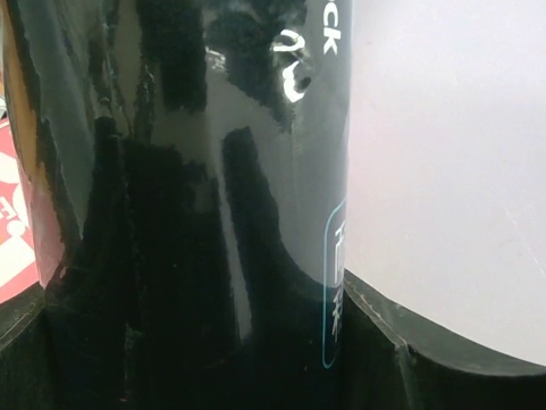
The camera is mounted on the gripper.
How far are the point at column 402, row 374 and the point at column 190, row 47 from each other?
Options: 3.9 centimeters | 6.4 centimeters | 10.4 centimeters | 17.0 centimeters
6.4 centimeters

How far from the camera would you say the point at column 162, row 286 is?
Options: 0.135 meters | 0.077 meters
0.077 meters

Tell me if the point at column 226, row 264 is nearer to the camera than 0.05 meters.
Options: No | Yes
No

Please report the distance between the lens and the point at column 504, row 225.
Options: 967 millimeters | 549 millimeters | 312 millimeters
549 millimeters

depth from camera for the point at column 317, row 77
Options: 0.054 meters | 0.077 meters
0.077 meters

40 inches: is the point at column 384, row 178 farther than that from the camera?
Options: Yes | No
No

